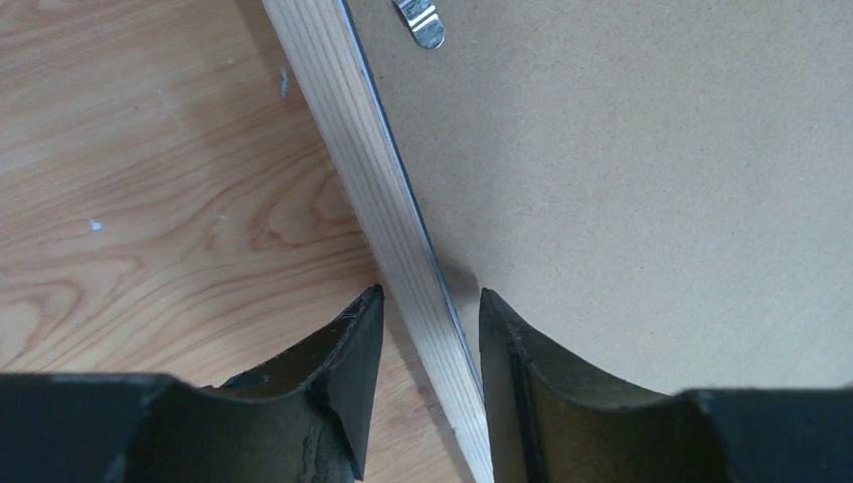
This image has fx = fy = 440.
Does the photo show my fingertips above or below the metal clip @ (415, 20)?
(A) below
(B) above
A

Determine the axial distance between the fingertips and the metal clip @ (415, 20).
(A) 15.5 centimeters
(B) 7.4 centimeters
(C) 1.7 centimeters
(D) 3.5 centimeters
D

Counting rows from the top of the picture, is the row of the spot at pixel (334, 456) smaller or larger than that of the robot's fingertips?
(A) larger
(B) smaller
A

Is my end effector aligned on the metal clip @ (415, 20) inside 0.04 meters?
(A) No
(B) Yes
A

